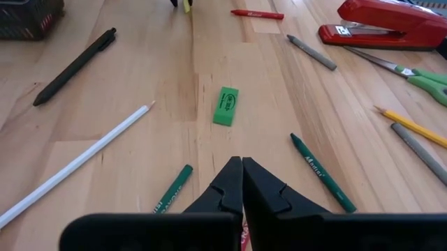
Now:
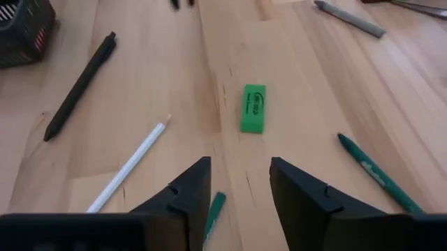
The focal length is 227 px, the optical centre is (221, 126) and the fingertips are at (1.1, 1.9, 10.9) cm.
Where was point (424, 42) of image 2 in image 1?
[366, 81]
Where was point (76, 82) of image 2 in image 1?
[73, 62]
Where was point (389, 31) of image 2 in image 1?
[340, 67]
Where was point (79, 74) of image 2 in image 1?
[76, 56]
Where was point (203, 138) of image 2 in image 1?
[180, 123]
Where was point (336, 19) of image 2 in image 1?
[302, 51]
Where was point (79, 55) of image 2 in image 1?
[78, 42]
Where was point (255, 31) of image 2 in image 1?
[236, 49]
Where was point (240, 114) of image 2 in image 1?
[214, 109]
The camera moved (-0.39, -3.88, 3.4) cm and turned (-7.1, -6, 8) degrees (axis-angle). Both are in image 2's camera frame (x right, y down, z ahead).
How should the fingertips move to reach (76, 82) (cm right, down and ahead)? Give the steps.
Match in image 1: (73, 62)
Lens distortion: small
With the camera's turn undone = (73, 62) rotated by (7.1, 6, -8) degrees = (91, 55)
Parallax in y = 55 - 82 = -27 px
Pixels from centre = 55 - 126 = -71 px
Depth = (focal length * move down - pixels from centre * move ahead) / parallax = (227 * (-3.88) - (-71) * 3.4) / (-27) = (-880.76 - (-241.4)) / (-27) = -639.36 / (-27) = 23.7 cm
Right of the camera ≈ -15.3 cm
Down from the camera ≈ -4.6 cm
From the fingertips = (right, down, depth) - fingertips = (-15.3, -4.6, 23.7) - (1.1, 1.9, 10.9) = (-16.4, -6.5, 12.8) cm
Between the fingers? no
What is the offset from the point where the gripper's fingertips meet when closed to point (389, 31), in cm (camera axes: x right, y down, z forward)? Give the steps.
Match in image 1: (340, 67)
Lens distortion: small
With the camera's turn undone = (340, 67) rotated by (7.1, 6, -8) degrees = (366, 11)
Parallax in x = 366 - 389 = -23 px
Pixels from centre = 366 - 221 = 145 px
Depth = (focal length * move right - pixels from centre * move ahead) / parallax = (227 * (-0.39) - 145 * 3.4) / (-23) = (-88.53 - 493) / (-23) = -581.53 / (-23) = 25.3 cm
Right of the camera ≈ 18.9 cm
Down from the camera ≈ -10.8 cm
From the fingertips = (right, down, depth) - fingertips = (18.9, -10.8, 25.3) - (1.1, 1.9, 10.9) = (17.8, -12.7, 14.4) cm
Between the fingers? no
